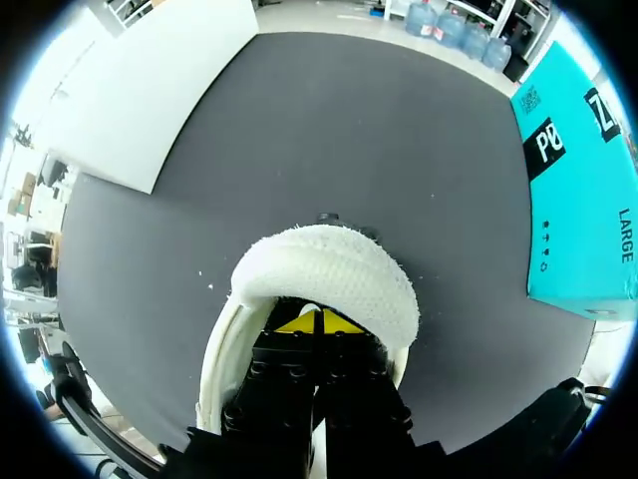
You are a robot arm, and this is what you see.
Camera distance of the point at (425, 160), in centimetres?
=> 15.7
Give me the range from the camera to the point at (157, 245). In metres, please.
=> 0.160
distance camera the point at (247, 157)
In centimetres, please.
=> 16.7
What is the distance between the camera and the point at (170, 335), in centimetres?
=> 14.5
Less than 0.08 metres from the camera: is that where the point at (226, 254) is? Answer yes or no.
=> no
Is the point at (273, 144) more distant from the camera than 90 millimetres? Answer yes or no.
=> yes
